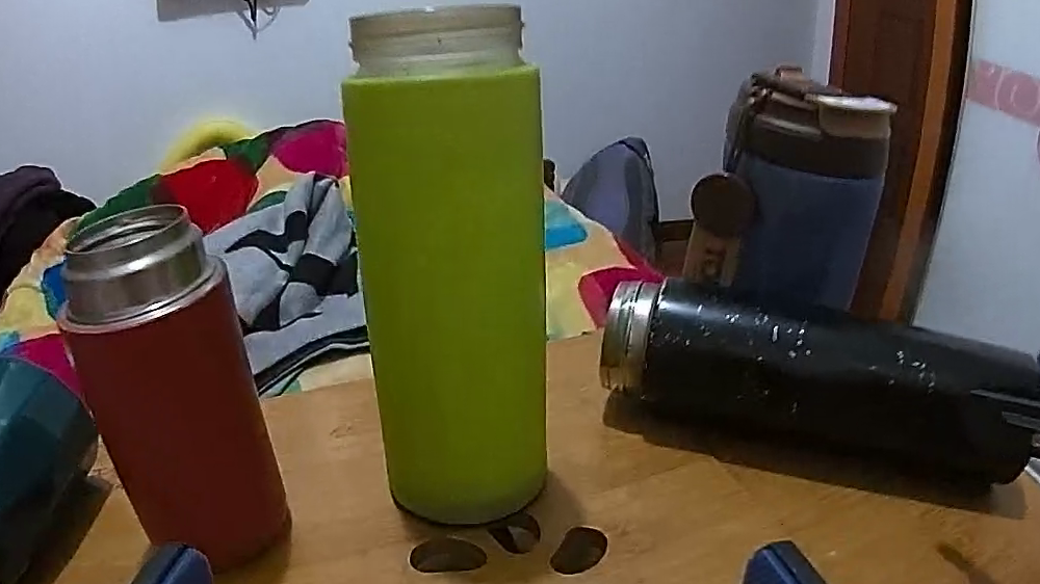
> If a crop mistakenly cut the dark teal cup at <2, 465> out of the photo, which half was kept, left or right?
Right.
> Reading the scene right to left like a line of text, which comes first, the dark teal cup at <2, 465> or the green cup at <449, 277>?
The green cup.
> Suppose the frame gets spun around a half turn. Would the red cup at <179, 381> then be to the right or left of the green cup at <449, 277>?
Right.
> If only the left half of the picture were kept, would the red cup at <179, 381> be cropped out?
No.
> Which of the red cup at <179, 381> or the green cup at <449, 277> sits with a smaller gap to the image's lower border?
The red cup.
